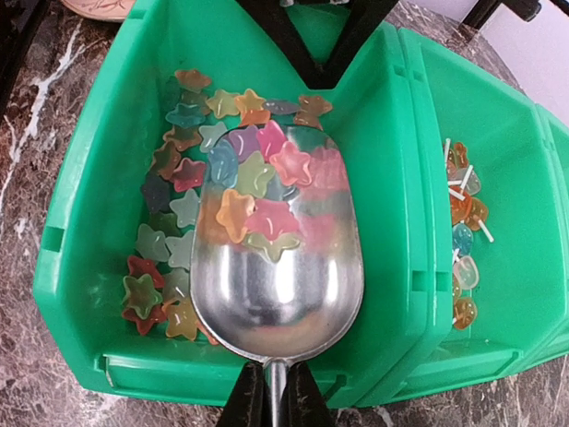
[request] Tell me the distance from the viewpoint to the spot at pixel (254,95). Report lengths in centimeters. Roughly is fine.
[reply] 18 cm.
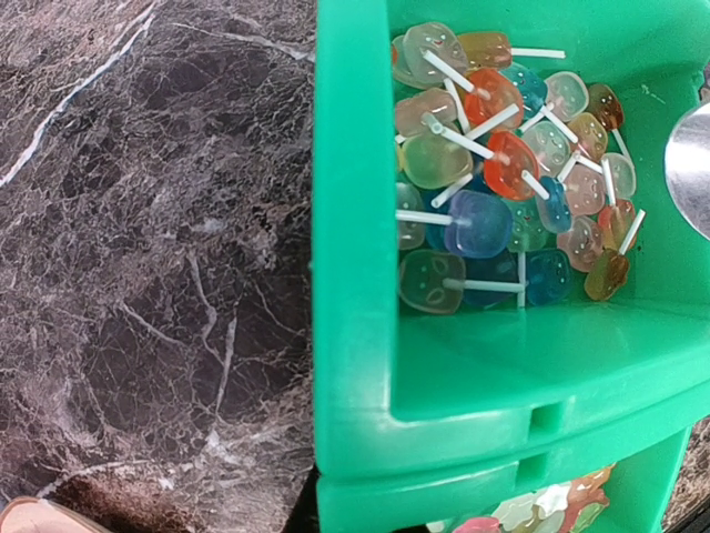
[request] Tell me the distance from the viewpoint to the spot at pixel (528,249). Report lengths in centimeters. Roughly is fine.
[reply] 13 cm.
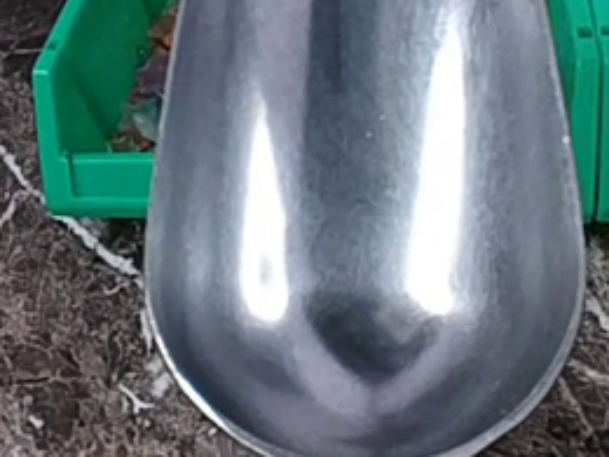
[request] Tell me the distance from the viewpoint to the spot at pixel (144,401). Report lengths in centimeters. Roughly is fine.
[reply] 33 cm.
